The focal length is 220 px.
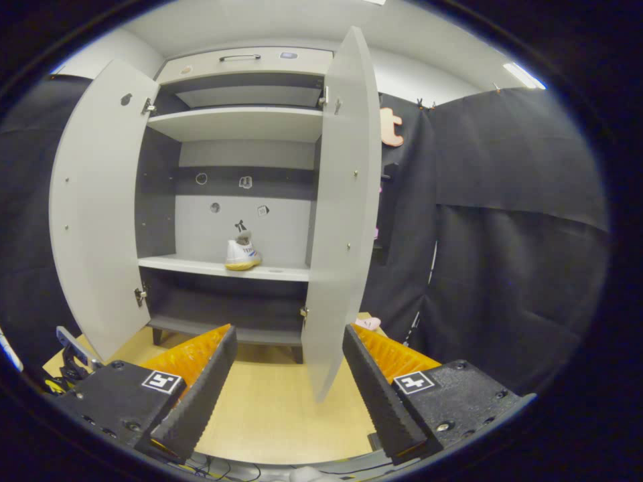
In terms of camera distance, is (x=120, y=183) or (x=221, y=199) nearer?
(x=120, y=183)

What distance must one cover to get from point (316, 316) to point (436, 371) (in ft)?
0.99

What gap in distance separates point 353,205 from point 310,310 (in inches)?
10.81

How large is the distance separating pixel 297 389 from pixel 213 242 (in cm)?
54.6

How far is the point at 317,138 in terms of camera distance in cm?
55.8

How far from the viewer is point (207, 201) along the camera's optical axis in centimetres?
57.3

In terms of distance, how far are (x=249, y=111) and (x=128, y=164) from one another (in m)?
0.29

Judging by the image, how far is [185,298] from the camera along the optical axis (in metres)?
0.54

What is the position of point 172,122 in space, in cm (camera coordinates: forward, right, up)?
(33.5, -33.2, 32.7)

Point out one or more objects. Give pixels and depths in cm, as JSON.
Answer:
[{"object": "shoe", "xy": [243, 254], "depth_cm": 41.6}]

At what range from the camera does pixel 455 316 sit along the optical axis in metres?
0.84

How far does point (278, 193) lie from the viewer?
24.28 inches

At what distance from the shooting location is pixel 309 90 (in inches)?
17.84

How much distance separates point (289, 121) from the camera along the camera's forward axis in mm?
429

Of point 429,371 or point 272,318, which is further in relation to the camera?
point 272,318

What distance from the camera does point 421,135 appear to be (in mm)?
849

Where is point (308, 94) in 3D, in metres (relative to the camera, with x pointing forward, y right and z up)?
(0.477, -0.015, 0.477)

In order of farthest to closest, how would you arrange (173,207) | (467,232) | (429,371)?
(467,232), (173,207), (429,371)
